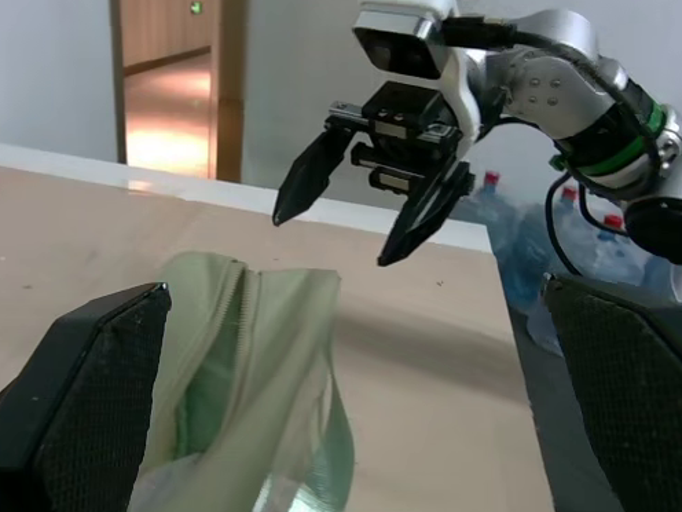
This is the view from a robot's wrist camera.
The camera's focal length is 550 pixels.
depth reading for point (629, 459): 7.7 centimetres
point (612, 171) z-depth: 36.9 centimetres
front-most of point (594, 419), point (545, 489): point (594, 419)
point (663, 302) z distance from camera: 8.2 centimetres
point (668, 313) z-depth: 7.7 centimetres
